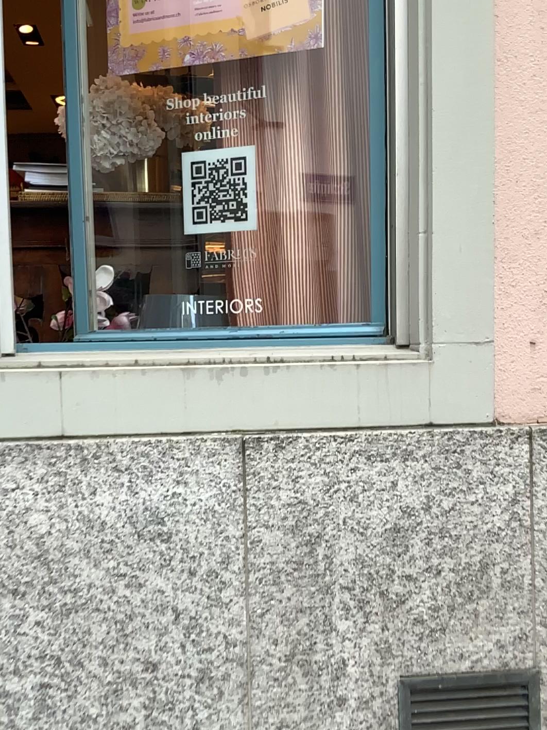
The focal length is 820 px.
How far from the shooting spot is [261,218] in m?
2.24

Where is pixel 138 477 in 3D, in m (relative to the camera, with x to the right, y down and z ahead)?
(-0.28, 0.23, 1.70)

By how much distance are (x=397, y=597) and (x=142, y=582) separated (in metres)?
0.54

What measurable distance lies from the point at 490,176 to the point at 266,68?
83 centimetres

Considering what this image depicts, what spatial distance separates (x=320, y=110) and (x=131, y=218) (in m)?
0.65

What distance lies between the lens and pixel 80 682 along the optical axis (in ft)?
5.52

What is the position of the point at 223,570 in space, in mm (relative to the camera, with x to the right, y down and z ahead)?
(-104, 430, 1711)

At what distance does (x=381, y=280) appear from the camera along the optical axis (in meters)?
1.90

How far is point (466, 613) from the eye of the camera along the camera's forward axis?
5.74 ft

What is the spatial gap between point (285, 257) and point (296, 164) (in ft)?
0.85

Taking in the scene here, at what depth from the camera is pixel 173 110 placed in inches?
88.7

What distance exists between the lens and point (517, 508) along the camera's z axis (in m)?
1.76

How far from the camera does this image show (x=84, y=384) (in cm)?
171

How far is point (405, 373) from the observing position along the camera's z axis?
5.80ft

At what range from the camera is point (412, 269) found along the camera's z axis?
70.7 inches

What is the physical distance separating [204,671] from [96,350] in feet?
2.33

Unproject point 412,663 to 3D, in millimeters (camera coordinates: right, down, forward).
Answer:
(299, 641, 1742)

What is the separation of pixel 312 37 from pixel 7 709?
66.8 inches
